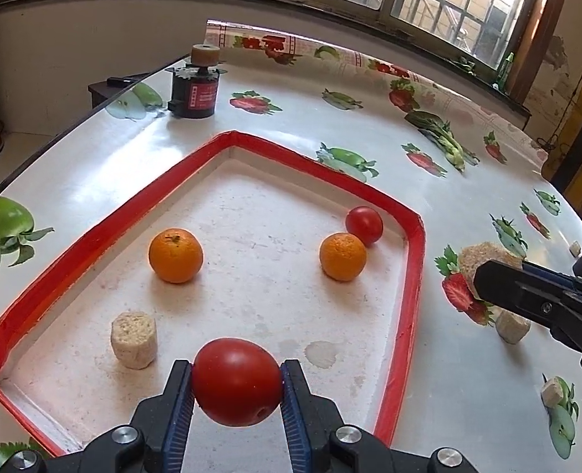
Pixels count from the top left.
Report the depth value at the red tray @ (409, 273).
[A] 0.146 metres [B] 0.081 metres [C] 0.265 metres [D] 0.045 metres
[C] 0.265 metres
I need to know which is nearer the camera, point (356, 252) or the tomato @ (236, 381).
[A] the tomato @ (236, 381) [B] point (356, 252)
[A] the tomato @ (236, 381)
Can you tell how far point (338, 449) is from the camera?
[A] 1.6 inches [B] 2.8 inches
[B] 2.8 inches
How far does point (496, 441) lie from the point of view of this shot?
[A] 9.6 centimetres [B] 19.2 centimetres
[B] 19.2 centimetres
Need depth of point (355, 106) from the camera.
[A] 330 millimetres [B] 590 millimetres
[B] 590 millimetres
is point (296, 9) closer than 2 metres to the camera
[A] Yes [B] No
[A] Yes
